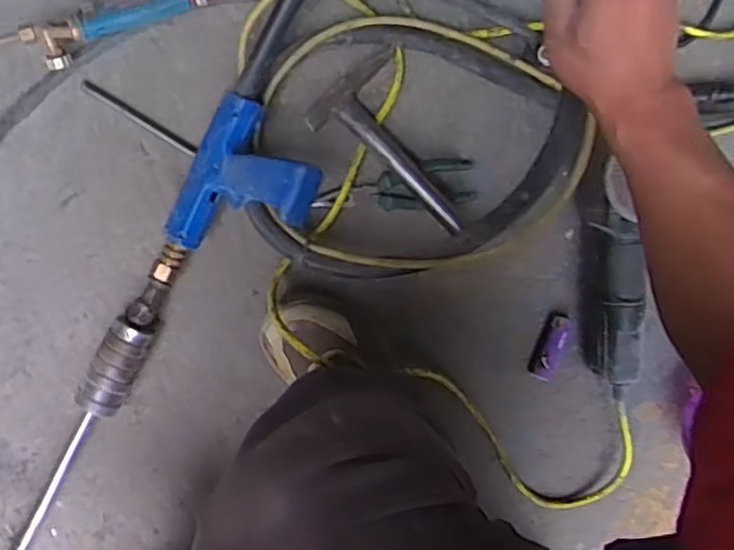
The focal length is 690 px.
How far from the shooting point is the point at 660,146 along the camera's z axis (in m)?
0.46

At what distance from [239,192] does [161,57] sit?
7.20 inches

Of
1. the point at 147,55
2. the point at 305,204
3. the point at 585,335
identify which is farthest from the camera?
the point at 585,335

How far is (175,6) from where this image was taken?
2.217ft

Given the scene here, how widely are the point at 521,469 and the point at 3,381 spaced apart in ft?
1.95

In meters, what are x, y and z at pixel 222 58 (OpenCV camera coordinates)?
(-0.155, -0.232, 0.741)

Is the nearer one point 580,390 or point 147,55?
point 147,55

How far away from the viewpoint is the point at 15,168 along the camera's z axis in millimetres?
715

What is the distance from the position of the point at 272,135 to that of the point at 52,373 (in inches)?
13.88

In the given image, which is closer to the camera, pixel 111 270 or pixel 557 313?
pixel 111 270

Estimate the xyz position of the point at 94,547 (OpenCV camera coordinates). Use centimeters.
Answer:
(-30.5, 30.5, 76.7)

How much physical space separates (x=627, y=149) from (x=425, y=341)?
0.38 m

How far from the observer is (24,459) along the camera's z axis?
0.74 meters

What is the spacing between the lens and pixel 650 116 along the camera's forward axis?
464mm

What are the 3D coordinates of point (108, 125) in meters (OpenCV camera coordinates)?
(-0.274, -0.159, 0.726)

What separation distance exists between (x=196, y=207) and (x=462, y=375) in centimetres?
35.8

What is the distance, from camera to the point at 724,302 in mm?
457

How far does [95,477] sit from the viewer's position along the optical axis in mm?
758

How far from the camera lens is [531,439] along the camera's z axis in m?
0.84

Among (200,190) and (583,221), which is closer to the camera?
(200,190)

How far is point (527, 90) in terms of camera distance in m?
0.77

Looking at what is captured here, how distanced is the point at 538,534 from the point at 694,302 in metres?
0.47

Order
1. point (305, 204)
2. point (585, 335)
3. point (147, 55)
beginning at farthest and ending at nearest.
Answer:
point (585, 335) > point (147, 55) > point (305, 204)
